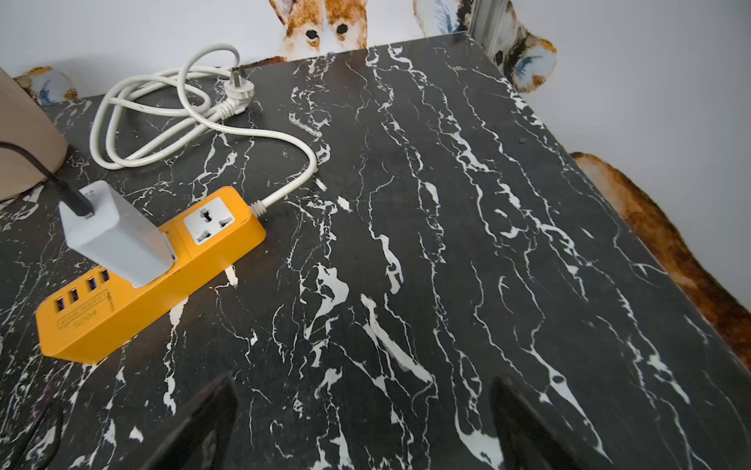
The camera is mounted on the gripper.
Counting only the direction the gripper points, the orange plastic power strip is ahead of the jaw tips by 0.080 m.
With respect to the gripper tips, the lateral displacement of the white charger block seen at (115, 237) is 0.153 m left.
Along the gripper's pointing direction, the white charger block seen at (115, 237) lies ahead of the fingertips by 0.080 m.
